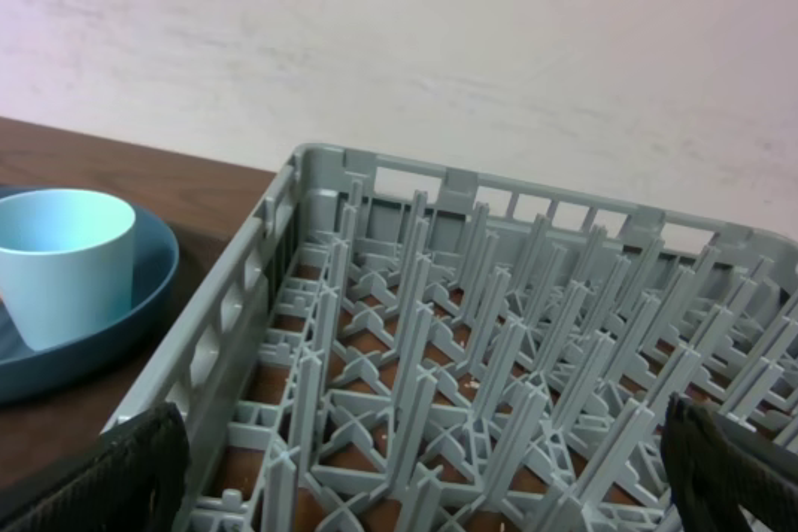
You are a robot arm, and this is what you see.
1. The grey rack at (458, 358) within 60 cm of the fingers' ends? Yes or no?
Yes
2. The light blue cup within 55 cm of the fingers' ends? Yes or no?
Yes
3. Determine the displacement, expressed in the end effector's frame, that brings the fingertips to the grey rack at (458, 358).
Right by 3.2 cm, down by 14.0 cm and forward by 22.7 cm
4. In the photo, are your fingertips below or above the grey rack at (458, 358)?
Below
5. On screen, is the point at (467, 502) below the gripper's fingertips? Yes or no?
Yes
